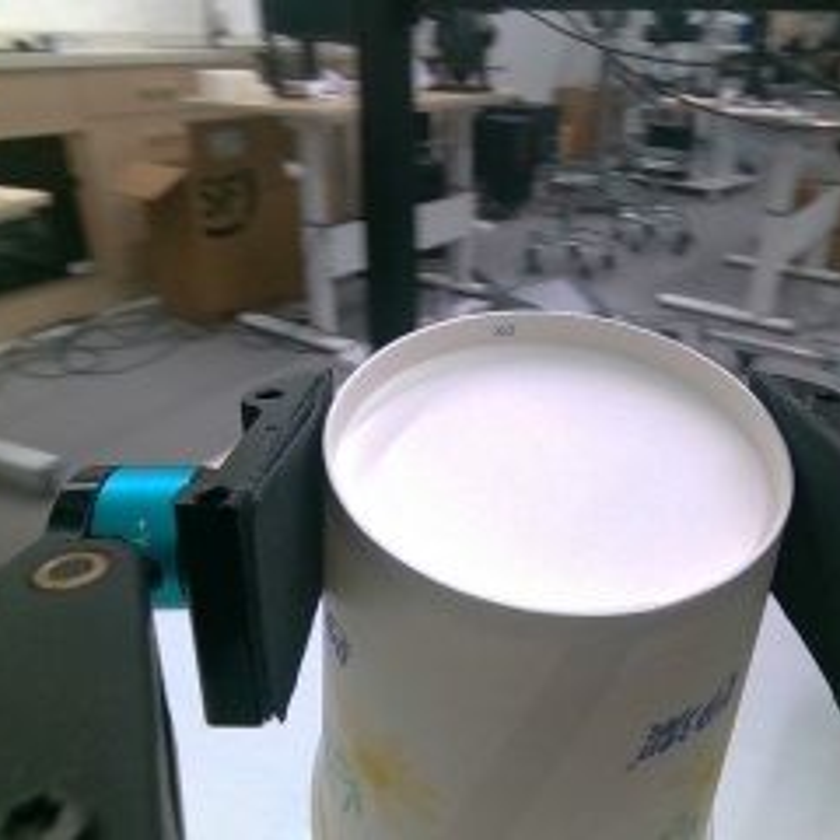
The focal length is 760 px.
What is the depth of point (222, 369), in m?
2.296
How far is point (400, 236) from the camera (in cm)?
142.1
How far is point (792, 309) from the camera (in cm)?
281.3
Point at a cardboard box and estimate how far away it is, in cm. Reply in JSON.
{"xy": [222, 197], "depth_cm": 246.5}
